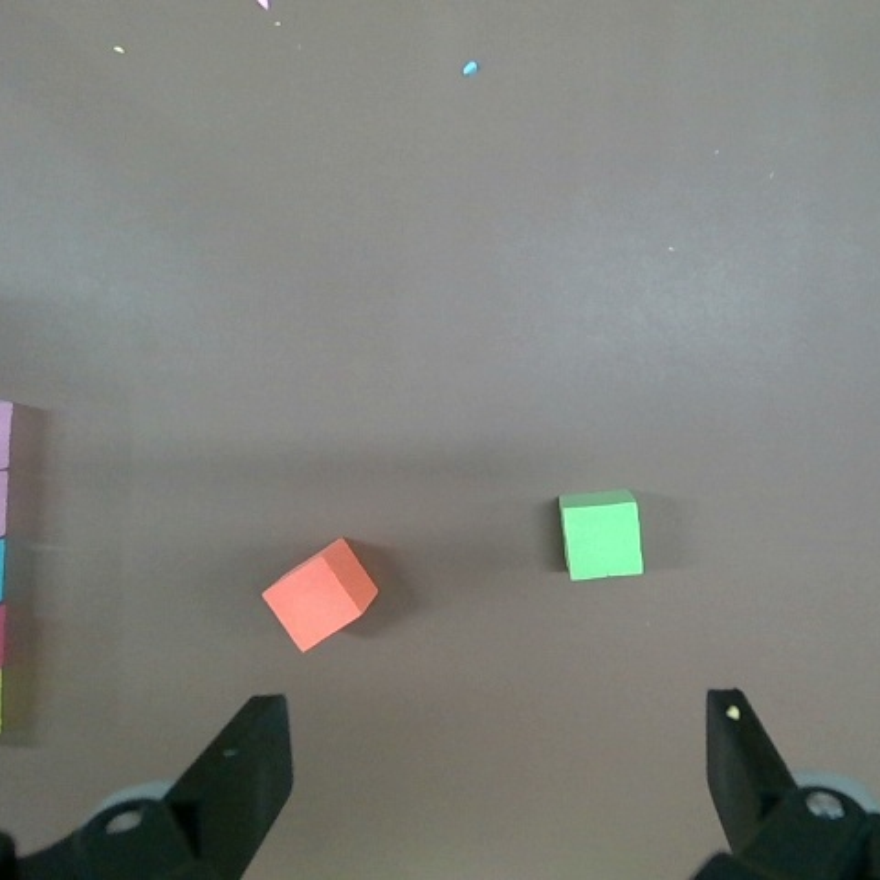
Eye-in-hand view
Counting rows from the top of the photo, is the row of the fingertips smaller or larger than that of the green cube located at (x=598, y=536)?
larger
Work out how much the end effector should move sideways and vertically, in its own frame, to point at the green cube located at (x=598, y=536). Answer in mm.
55 mm to the right and 60 mm down
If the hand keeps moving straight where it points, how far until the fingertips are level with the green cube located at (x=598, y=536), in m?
0.393 m
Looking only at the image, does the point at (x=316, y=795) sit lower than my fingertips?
yes
